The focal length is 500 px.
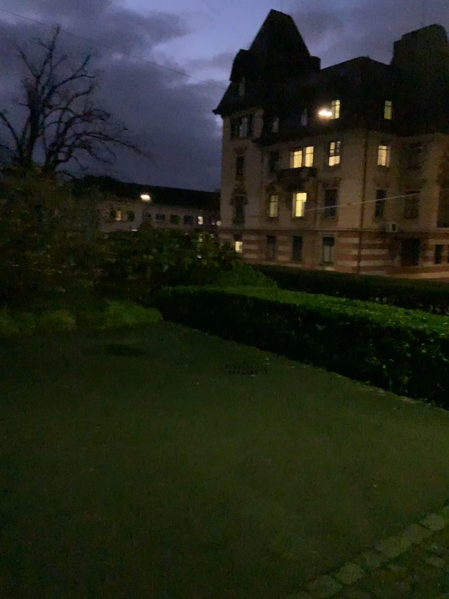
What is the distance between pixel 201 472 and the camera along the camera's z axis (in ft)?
10.9

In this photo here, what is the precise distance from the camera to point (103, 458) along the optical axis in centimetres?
346

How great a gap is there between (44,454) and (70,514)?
0.84 metres

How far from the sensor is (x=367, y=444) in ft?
12.8

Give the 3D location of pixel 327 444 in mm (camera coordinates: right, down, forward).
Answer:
(810, 1183, 3893)

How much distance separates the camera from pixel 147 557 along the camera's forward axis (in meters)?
2.43

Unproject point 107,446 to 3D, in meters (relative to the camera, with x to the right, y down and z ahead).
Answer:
(-0.85, 1.13, 3.66)

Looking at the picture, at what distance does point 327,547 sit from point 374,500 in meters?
0.62

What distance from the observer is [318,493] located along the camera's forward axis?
10.2 feet

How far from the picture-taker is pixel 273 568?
2.39m

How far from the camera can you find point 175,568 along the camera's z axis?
2348 mm

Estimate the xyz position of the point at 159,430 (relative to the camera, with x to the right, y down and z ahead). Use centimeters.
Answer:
(-52, 111, 403)

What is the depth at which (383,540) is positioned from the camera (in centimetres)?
264

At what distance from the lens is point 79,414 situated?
4.30 m

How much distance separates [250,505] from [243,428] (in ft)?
4.07
